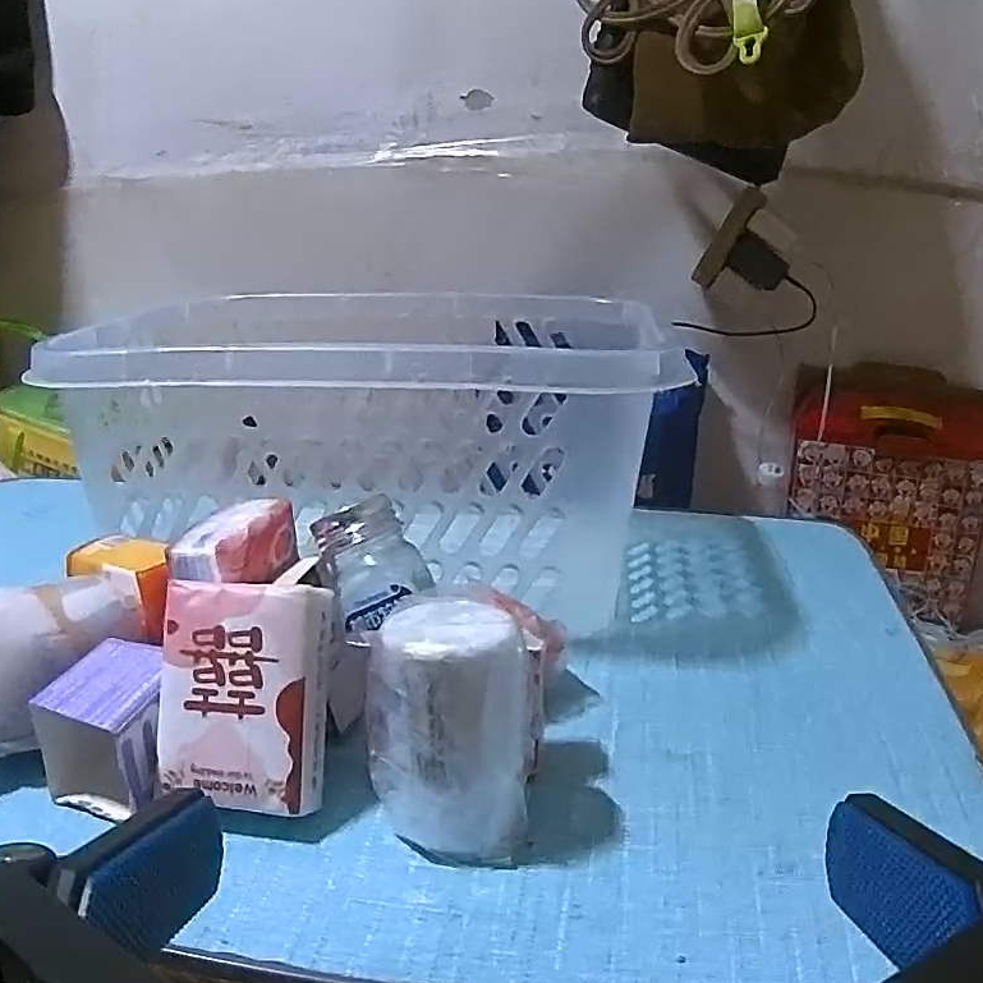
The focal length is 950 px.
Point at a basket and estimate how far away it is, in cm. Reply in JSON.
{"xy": [491, 414], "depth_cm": 34.6}
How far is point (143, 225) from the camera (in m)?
1.161
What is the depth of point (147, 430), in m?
0.358
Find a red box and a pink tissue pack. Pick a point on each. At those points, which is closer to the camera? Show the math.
Red box: at (896, 455), depth ≈ 105.5 cm
Pink tissue pack: at (243, 651), depth ≈ 27.1 cm
Comparison: 27.1 < 105.5
Closer to the camera: pink tissue pack
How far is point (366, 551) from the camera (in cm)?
31.5
